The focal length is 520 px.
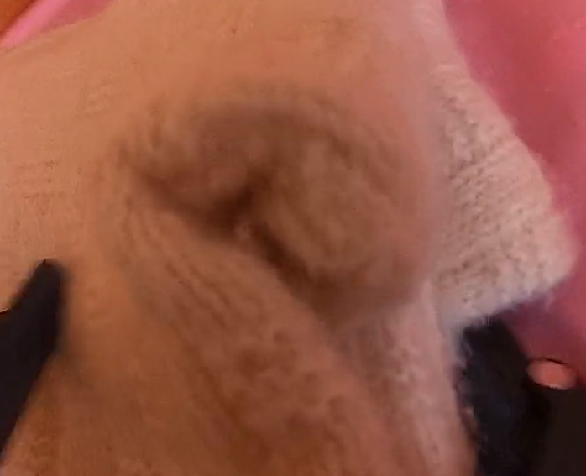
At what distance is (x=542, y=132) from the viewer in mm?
108

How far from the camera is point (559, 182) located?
0.101 m

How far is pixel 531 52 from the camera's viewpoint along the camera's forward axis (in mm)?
117

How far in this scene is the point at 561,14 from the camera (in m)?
0.114

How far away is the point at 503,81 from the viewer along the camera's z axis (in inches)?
4.71

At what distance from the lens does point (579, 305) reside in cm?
9.0

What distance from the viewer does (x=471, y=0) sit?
136 millimetres

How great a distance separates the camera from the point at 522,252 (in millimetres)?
93

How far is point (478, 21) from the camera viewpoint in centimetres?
13.2

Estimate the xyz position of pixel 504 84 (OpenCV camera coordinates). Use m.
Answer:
(0.055, -0.036, 0.119)
